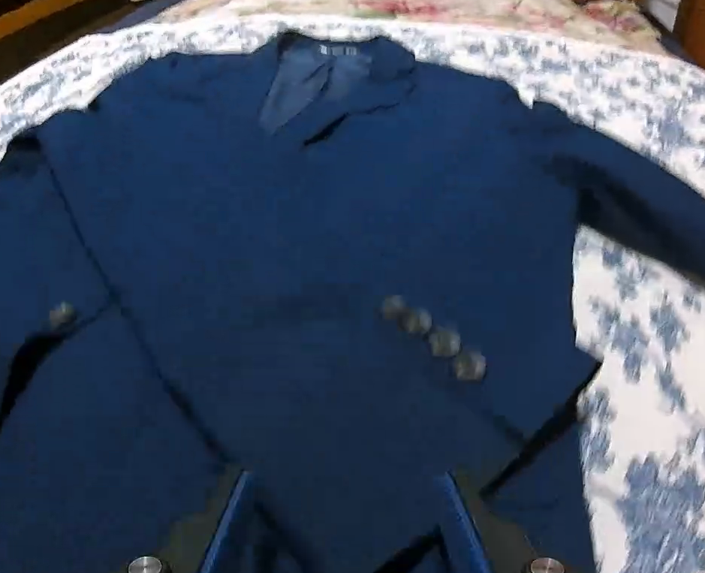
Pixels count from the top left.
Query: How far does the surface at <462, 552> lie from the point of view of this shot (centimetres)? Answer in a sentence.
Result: Relative to the camera, the surface at <462, 552> sits at a depth of 8.4 centimetres.
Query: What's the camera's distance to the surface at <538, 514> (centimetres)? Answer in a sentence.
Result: In camera coordinates, the surface at <538, 514> has a depth of 13.4 centimetres.
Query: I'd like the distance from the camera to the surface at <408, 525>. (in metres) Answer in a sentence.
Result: The distance from the camera to the surface at <408, 525> is 0.120 metres.
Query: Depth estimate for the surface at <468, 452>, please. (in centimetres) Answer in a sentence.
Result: From the lens, the surface at <468, 452> is about 13.8 centimetres away.
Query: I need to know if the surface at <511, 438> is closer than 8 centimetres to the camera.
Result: No.
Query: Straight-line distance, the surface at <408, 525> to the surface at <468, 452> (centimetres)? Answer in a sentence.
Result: Measured in 3D, the distance from the surface at <408, 525> to the surface at <468, 452> is 3.1 centimetres.
